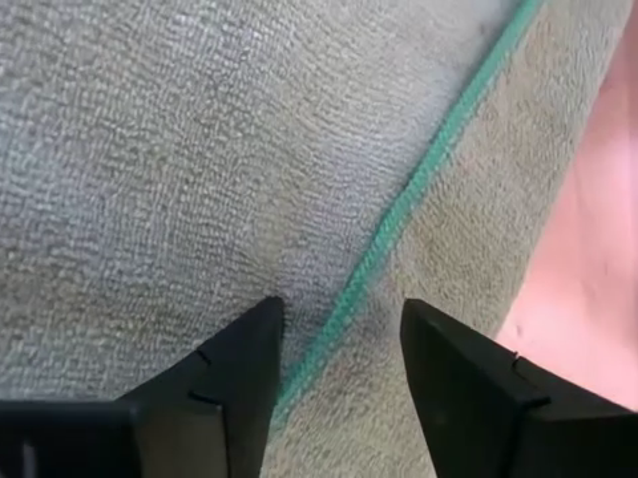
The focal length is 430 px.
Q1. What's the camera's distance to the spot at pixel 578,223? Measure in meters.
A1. From the viewpoint of this photo, the spot at pixel 578,223 is 0.190 meters away.

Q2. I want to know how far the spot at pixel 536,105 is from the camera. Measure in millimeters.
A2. In camera coordinates, the spot at pixel 536,105 has a depth of 157 millimeters.

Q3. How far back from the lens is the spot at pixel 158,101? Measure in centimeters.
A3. From the viewpoint of this photo, the spot at pixel 158,101 is 8.5 centimeters away.

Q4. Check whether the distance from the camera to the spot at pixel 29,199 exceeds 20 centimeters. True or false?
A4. False

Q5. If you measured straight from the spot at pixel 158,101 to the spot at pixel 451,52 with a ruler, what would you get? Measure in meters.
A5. In the real scene, the spot at pixel 158,101 and the spot at pixel 451,52 are separated by 0.087 meters, point to point.

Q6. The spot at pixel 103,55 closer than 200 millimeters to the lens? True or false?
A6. True

